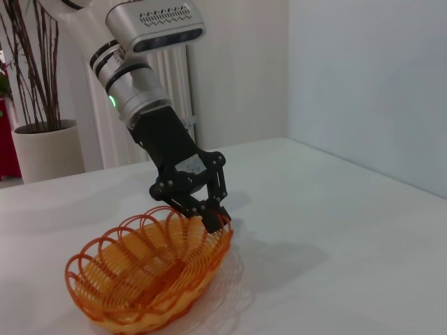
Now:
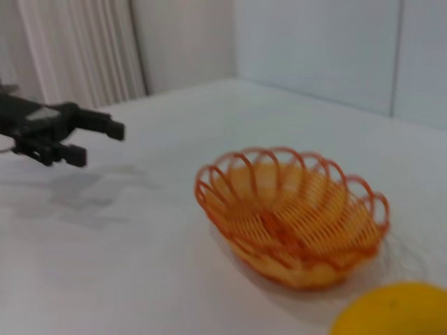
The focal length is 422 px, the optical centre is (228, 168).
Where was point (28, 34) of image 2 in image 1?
[92, 78]
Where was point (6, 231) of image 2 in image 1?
[47, 288]
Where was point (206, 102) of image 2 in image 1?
[255, 160]
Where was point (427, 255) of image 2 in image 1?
out of view
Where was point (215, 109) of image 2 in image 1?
[264, 170]
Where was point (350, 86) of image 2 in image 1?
[409, 160]
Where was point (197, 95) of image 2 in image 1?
[246, 152]
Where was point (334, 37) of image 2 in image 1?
[394, 108]
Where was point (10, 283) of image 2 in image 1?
out of view
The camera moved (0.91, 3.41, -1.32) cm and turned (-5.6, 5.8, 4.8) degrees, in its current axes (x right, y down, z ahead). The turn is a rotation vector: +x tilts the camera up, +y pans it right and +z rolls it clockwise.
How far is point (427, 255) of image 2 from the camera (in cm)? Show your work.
Match in image 1: out of view, so can't triangulate
Depth by eye ≈ 37.7 cm
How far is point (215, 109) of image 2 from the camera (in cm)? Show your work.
Match in image 1: (264, 170)
Lens distortion: small
Without the rotation = (264, 170) rotated by (5.6, -5.8, -4.8) degrees = (220, 127)
Shift in y = 127 − 109 = 18 px
Pixels from centre = 127 − 168 = -41 px
Depth = (focal length × move down − pixels from centre × move ahead) / shift = (422 × 3.41 − (-41) × (-1.32)) / 18 = (1439.02 − 54.12) / 18 = 1384.9 / 18 = 76.9 cm
